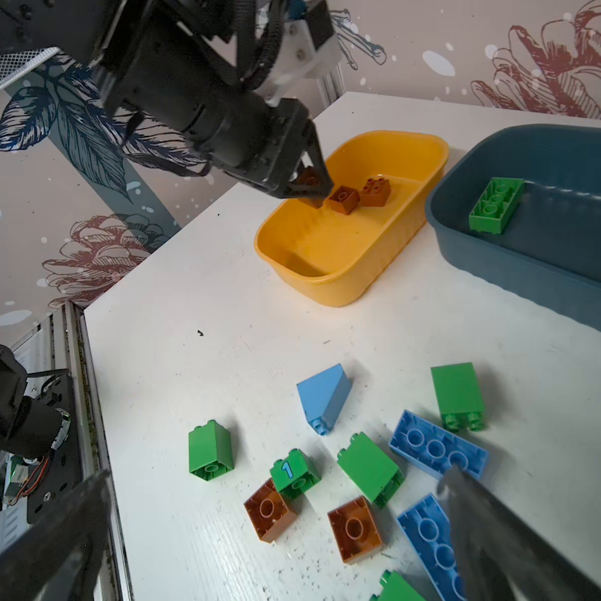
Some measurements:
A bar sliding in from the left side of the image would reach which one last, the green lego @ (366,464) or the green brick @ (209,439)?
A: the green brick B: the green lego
B
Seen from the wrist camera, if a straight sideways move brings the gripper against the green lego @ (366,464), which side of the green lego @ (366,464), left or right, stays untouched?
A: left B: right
B
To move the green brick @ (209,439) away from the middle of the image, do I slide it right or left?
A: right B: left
B
